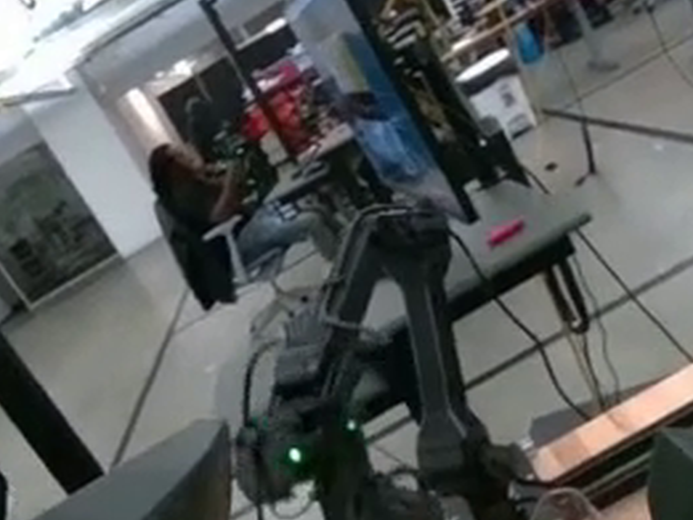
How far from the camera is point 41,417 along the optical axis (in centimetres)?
87.3

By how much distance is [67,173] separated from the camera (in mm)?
5347

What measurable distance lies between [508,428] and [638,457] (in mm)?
1980

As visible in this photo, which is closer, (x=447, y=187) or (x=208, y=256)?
(x=447, y=187)

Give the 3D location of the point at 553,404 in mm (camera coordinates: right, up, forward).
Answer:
(708, -496, 2911)

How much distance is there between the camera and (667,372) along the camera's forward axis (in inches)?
107.16

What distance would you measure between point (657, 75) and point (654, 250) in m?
2.726

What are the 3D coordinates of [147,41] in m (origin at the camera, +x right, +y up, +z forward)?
(-1.207, 1.322, 5.361)

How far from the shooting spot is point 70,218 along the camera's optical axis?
5521 mm

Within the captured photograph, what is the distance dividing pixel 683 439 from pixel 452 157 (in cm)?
119.7

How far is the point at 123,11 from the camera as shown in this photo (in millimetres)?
5192

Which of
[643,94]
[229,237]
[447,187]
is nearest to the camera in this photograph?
[447,187]

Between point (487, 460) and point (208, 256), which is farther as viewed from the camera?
point (208, 256)

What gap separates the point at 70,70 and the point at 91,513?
5.414 m

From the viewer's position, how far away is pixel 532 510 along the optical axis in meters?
0.970

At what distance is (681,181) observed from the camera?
13.517 feet

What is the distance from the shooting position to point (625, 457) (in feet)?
3.258

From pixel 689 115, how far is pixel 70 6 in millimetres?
3569

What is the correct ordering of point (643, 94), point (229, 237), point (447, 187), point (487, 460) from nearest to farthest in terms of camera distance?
point (487, 460) → point (447, 187) → point (229, 237) → point (643, 94)

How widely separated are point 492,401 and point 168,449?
315.0 centimetres

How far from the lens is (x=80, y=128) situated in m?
5.362

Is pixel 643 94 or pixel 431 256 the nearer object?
pixel 431 256

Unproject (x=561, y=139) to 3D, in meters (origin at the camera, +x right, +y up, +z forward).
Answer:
(1.404, 0.780, 5.660)
